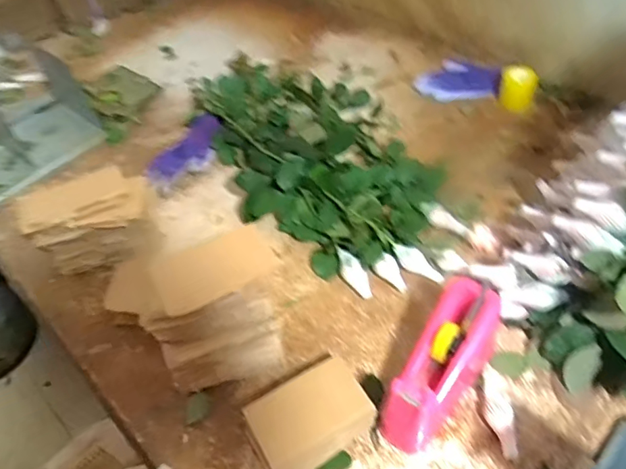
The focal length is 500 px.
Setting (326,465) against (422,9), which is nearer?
(326,465)

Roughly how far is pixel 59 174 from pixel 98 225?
0.371 metres

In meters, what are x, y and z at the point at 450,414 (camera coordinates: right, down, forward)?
(0.174, 0.229, 0.640)

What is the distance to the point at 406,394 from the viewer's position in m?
0.559

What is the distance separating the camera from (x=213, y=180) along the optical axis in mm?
967

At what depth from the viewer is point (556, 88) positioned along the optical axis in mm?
1073

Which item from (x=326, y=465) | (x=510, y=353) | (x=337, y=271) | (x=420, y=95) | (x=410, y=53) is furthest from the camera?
(x=410, y=53)

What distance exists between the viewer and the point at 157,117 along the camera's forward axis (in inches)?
42.52

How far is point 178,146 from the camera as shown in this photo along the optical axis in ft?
3.315

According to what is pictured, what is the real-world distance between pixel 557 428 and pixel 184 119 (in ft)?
2.876

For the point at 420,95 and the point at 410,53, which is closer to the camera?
the point at 420,95

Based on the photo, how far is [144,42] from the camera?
1.313 m

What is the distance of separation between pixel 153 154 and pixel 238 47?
0.396m

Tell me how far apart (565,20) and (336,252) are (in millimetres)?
679

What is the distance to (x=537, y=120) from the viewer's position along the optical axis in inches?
39.29

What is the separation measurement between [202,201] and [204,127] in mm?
180

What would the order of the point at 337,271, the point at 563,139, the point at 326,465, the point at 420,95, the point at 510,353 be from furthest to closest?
1. the point at 420,95
2. the point at 563,139
3. the point at 337,271
4. the point at 510,353
5. the point at 326,465

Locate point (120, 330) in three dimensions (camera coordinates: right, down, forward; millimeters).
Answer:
(-287, 143, 759)

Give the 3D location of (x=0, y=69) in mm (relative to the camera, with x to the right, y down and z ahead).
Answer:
(-784, -413, 1272)

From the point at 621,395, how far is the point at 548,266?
182 millimetres

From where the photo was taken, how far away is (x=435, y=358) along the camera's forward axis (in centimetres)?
62.2

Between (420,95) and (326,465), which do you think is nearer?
(326,465)

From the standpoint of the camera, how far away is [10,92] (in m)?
1.217
